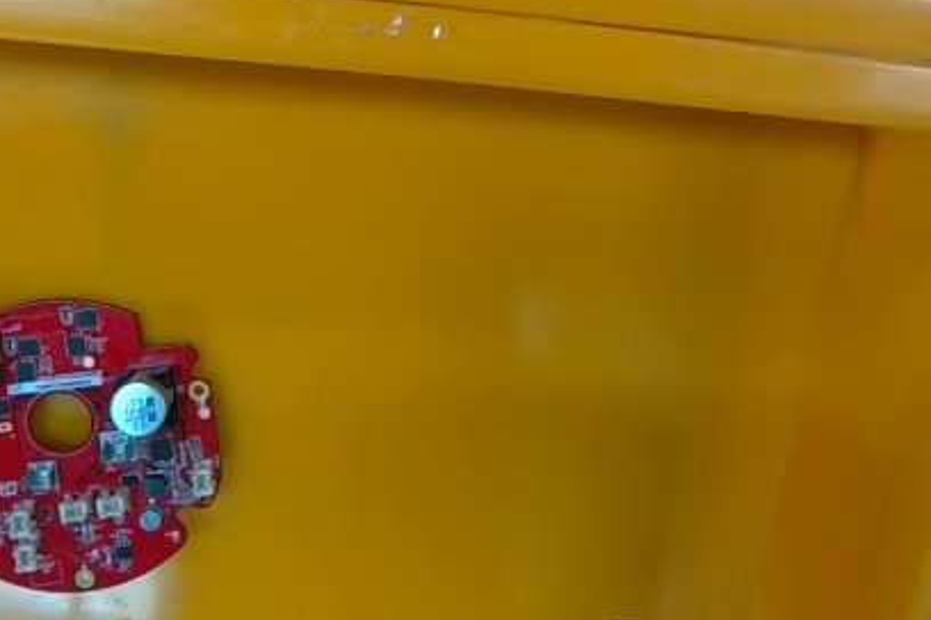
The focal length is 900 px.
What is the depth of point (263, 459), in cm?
28.5
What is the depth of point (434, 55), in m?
0.191
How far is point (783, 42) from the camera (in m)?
0.196
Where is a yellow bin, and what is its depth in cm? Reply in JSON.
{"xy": [496, 304], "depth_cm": 27.6}
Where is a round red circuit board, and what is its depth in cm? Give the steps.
Location: (58, 447)
Edges: (61, 302), (61, 591)
Size in pixels = 591 - 302 = 289 px
True size ≈ 9.0 cm
Distance from the camera = focal length · true size / size in pixels = 900 · 9.0 / 289 = 28.0 cm
